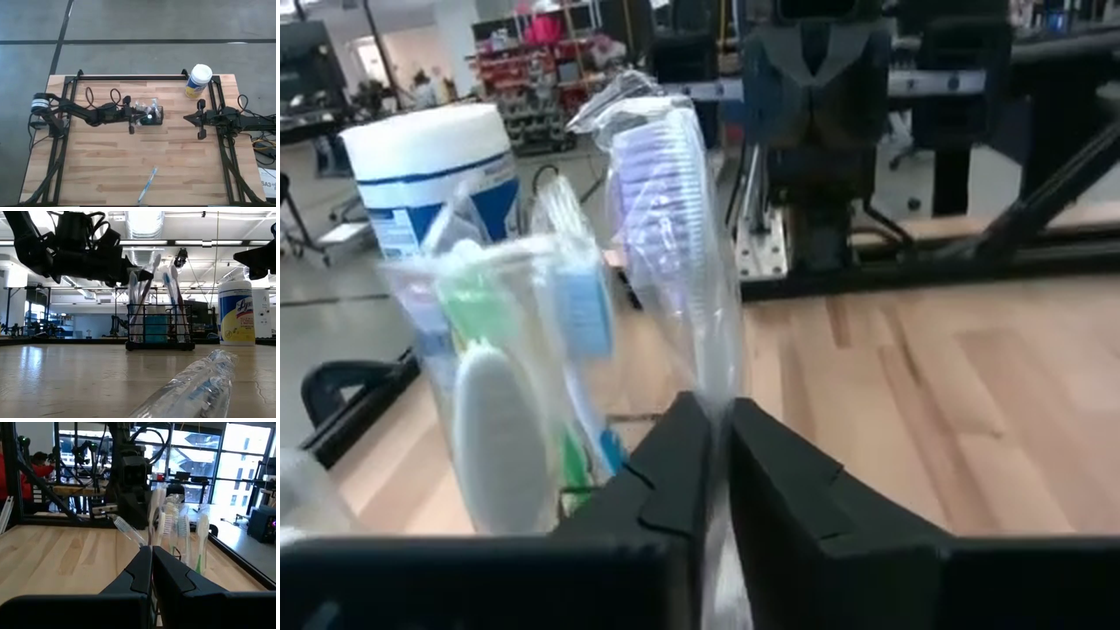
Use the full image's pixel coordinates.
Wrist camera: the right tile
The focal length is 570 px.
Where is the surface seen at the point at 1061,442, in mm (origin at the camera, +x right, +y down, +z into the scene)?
(192, 68, 312)

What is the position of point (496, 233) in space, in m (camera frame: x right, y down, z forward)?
(-0.133, -0.053, 0.361)

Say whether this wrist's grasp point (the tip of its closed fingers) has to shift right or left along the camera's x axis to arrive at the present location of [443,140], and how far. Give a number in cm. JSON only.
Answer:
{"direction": "left", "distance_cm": 15.7}

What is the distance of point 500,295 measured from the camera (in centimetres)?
13.8

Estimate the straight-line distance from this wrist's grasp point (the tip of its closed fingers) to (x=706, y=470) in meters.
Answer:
0.030

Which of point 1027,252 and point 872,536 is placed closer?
point 872,536

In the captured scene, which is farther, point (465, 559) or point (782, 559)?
point (782, 559)

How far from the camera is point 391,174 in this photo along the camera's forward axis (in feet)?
1.078

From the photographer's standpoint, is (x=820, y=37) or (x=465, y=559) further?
(x=820, y=37)

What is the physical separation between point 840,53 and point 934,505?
0.742 feet

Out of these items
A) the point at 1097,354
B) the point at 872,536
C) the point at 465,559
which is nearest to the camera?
the point at 465,559

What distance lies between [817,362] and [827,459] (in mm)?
332

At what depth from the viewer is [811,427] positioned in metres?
0.345

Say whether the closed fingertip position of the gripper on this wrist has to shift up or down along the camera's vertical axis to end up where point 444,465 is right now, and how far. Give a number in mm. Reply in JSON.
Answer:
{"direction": "down", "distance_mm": 75}

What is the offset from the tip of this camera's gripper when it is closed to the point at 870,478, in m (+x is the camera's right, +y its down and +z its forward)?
(0.087, 0.066, 0.194)

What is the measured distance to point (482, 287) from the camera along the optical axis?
0.450 feet

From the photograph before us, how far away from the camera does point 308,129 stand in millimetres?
3194

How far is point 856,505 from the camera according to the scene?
6.6cm

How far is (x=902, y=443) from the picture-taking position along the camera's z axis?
12.79 inches

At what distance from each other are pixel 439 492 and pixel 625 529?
1.042 feet

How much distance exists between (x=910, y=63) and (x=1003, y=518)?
0.232m

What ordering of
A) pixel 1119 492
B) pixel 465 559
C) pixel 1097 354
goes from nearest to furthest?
pixel 465 559
pixel 1119 492
pixel 1097 354

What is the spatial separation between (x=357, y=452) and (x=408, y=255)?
14.2 cm

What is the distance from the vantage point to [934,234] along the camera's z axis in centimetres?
52.7

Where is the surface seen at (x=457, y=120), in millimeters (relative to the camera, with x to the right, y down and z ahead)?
(-149, -120, 338)

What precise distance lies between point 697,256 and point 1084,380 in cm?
34.3

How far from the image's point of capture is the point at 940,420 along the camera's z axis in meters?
0.338
